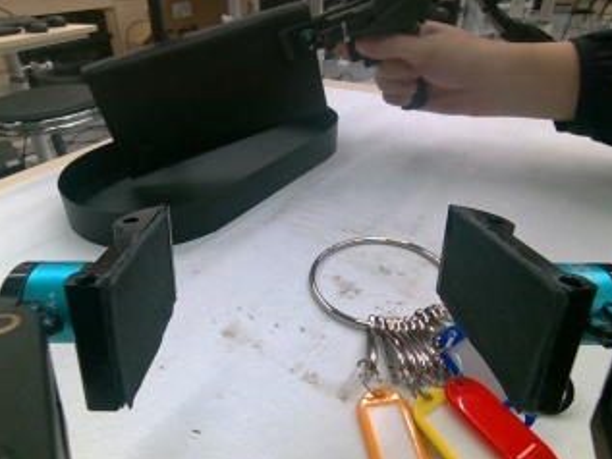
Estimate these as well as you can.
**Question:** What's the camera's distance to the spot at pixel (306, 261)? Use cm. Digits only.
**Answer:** 27.9

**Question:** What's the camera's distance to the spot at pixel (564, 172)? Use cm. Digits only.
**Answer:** 39.6

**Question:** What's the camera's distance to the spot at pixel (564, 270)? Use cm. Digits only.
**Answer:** 8.2

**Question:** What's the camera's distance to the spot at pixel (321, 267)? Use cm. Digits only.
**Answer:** 27.4

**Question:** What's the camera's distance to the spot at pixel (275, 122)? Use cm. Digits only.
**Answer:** 38.3

